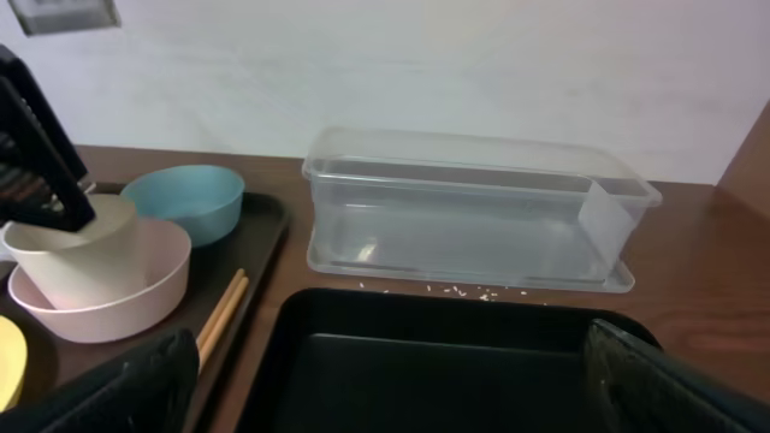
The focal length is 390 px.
In your own frame, how far and which ways do you need to move to touch the black tray at <386, 362>? In meters, please.
Answer:
Right: 0.00 m, down: 0.15 m, forward: 0.15 m
Which sits nearest the claw tips: the cup at <84, 265> or the blue bowl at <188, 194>?
Answer:
The cup
